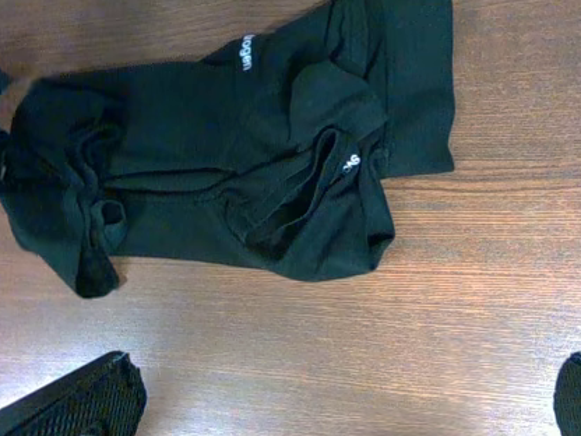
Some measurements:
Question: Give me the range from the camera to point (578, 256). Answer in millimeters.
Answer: 347 mm

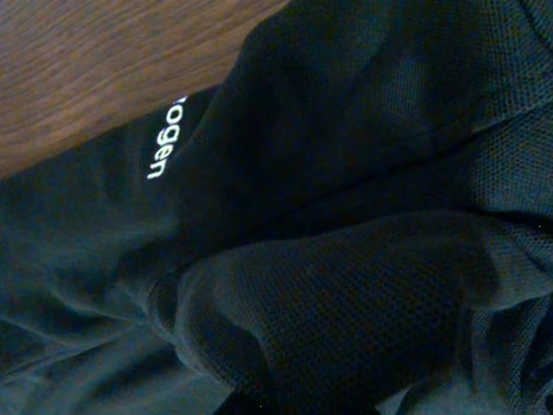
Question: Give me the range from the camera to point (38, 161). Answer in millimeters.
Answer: 223 mm

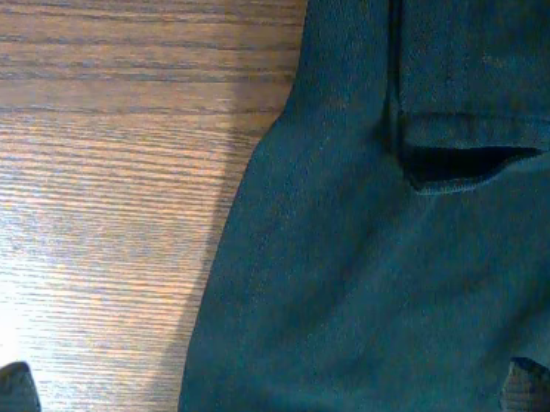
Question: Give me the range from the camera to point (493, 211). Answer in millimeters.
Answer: 167 mm

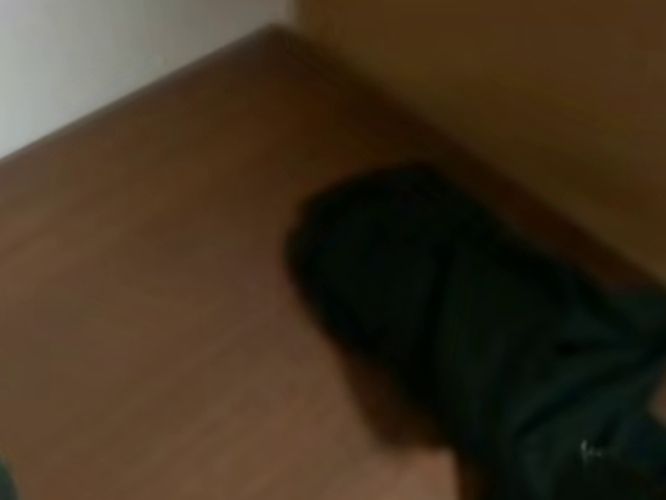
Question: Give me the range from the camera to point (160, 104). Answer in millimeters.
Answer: 584 mm

